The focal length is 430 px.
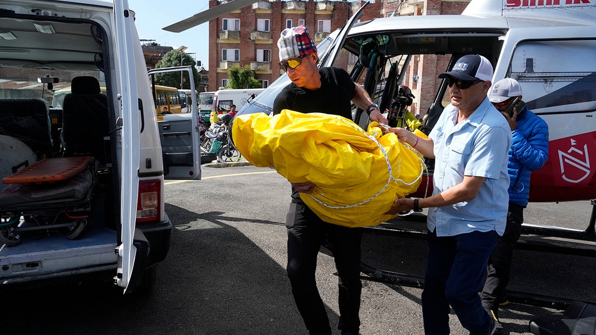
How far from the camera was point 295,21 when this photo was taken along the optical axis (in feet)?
160

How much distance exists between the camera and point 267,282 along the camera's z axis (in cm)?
416

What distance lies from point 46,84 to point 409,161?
5.51 m

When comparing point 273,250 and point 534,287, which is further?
point 273,250

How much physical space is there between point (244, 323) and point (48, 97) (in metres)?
4.86

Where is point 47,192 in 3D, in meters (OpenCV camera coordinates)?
(-1.94, 0.19, 3.35)

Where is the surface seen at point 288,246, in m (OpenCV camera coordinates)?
(-0.06, 0.52, 2.83)

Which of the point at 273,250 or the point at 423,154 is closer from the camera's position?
the point at 423,154

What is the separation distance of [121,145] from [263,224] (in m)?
3.44

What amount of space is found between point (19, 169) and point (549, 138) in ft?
17.4

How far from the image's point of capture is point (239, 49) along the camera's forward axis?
49519mm

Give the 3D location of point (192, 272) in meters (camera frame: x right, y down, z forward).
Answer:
(-1.08, 1.07, 4.38)

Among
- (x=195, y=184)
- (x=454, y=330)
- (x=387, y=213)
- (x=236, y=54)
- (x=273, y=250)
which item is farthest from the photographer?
(x=236, y=54)

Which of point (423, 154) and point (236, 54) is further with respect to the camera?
point (236, 54)

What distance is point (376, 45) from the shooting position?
17.7ft

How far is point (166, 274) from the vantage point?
169 inches

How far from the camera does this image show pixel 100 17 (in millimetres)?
3087

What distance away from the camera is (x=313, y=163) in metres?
2.26

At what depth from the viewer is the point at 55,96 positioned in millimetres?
6502

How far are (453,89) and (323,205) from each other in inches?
39.6

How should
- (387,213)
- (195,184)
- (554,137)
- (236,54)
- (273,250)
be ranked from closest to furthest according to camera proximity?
(387,213) → (554,137) → (273,250) → (195,184) → (236,54)

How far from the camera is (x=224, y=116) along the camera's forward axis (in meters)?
12.7

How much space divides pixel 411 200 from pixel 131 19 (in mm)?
2092
